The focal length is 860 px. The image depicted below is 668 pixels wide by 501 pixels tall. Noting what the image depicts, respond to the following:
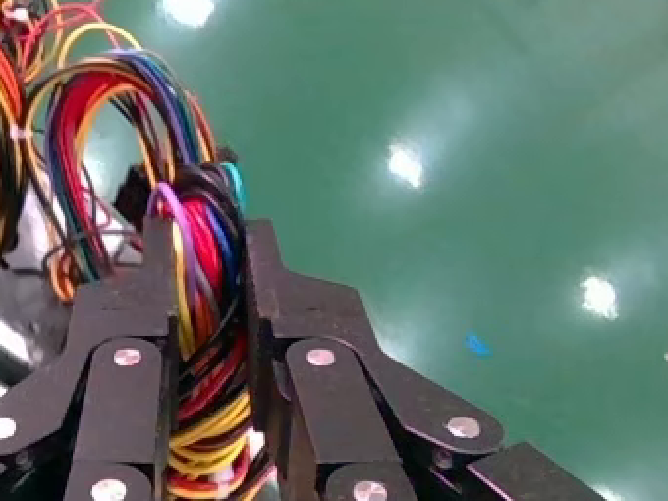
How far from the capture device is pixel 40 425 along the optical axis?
0.098 metres

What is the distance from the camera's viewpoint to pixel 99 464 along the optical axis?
9.0 centimetres

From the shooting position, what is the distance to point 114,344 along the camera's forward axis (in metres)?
0.114

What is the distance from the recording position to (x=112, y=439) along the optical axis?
3.73 inches

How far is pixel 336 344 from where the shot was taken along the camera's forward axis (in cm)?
11.9

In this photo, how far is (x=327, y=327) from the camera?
0.125 metres
